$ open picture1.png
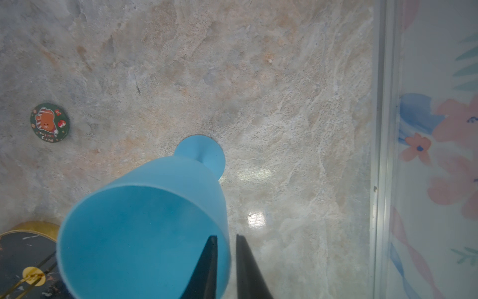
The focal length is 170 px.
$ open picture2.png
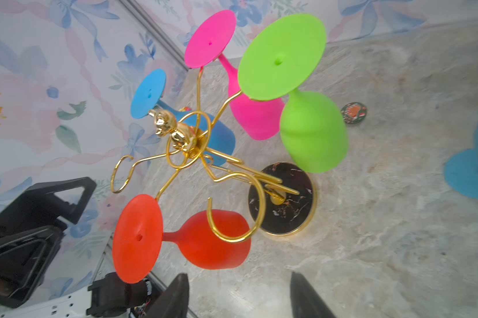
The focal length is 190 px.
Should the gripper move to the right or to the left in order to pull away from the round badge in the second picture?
Left.
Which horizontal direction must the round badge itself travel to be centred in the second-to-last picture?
Right.
